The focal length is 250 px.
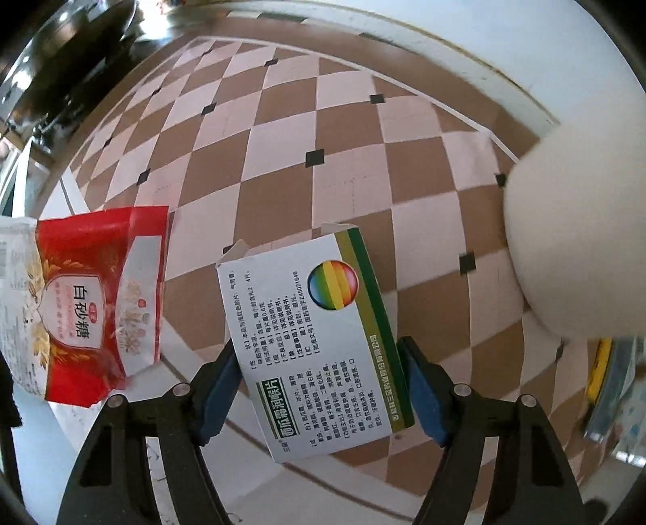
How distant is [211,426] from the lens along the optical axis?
0.066 metres

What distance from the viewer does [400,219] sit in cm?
13.9

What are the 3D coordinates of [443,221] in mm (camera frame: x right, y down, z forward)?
(74, -33, 138)

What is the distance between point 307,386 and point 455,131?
20.0 cm

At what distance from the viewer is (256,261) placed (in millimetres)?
108

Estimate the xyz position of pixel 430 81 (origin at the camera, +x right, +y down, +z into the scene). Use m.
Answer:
(0.089, -0.160, 0.145)

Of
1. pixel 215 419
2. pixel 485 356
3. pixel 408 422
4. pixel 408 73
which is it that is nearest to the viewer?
pixel 215 419

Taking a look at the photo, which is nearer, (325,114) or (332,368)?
(332,368)

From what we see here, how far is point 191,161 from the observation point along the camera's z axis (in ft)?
0.501

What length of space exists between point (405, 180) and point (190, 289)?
148 mm

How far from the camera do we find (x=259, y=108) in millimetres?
159

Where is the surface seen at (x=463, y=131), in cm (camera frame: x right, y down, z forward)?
(11.2, -11.3, 15.0)

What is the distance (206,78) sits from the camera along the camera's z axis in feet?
0.571

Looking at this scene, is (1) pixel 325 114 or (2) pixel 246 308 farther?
(1) pixel 325 114

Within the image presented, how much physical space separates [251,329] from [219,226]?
0.074 metres

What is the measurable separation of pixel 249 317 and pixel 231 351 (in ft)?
0.057

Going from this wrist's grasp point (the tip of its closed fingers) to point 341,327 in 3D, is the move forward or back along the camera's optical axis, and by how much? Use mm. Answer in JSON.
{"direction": "back", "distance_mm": 26}

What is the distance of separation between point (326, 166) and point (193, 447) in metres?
0.155

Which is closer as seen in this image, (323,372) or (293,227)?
(323,372)

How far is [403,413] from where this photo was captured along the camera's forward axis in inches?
3.67

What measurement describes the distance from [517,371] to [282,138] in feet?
0.751

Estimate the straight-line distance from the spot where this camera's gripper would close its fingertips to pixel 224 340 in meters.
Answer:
0.056

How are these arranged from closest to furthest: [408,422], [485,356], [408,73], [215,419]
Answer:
[215,419] → [408,422] → [485,356] → [408,73]

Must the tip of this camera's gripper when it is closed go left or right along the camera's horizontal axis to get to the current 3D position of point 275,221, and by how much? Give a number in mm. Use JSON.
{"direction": "left", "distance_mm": 28}

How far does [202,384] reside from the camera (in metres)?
0.076

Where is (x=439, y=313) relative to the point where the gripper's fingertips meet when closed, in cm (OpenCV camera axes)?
(6.6, -1.5, 0.1)

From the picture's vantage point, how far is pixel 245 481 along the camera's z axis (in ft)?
0.363
